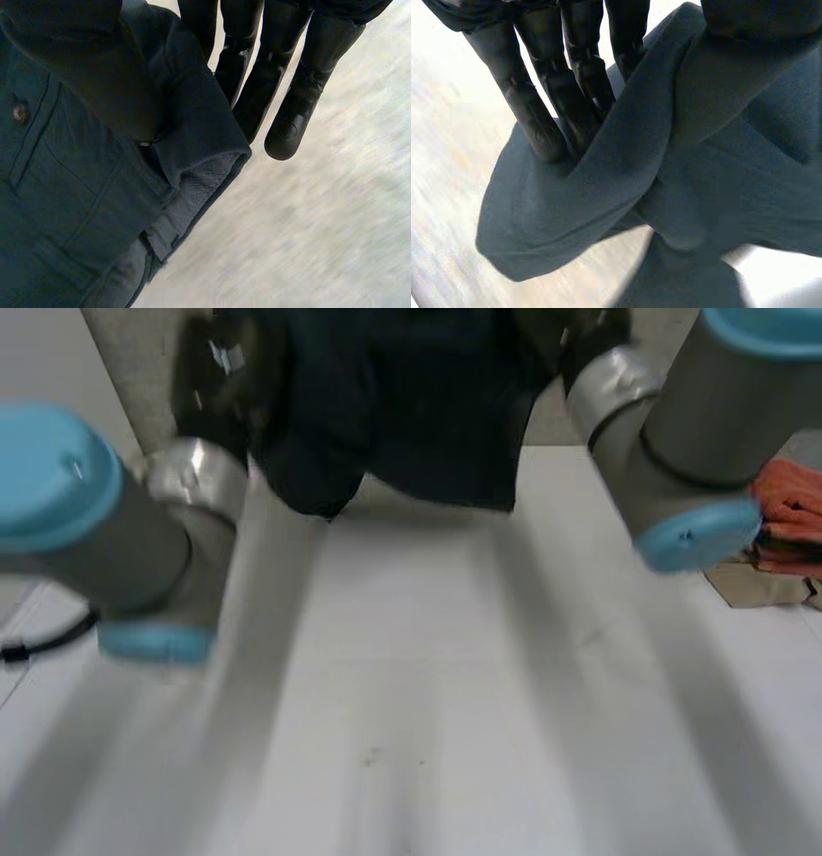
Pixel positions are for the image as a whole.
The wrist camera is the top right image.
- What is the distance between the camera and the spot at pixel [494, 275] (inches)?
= 20.8
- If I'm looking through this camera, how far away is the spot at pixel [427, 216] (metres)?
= 0.546
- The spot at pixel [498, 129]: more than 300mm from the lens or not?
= yes
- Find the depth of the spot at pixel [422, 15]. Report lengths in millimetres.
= 643
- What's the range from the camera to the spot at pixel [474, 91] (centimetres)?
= 61.2
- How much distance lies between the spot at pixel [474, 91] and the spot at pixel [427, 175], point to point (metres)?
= 0.221
